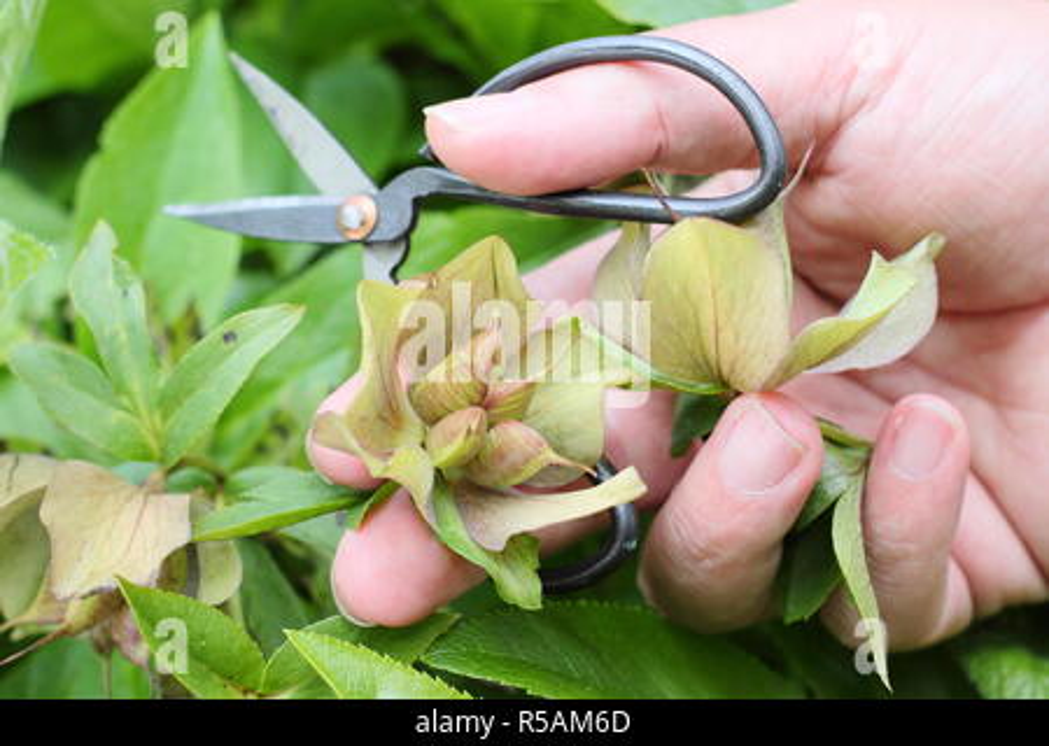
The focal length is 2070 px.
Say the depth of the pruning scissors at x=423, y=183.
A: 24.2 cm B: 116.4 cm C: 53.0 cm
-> C: 53.0 cm
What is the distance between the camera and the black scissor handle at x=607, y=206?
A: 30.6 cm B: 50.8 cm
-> B: 50.8 cm
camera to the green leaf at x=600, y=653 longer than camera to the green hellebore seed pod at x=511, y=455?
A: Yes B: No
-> A: Yes
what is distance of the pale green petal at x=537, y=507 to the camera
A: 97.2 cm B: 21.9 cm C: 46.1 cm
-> C: 46.1 cm
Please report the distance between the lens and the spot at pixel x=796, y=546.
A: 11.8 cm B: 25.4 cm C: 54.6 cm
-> C: 54.6 cm
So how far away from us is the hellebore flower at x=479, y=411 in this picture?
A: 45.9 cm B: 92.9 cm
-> A: 45.9 cm
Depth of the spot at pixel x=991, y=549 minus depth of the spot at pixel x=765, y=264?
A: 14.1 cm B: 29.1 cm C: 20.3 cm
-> A: 14.1 cm
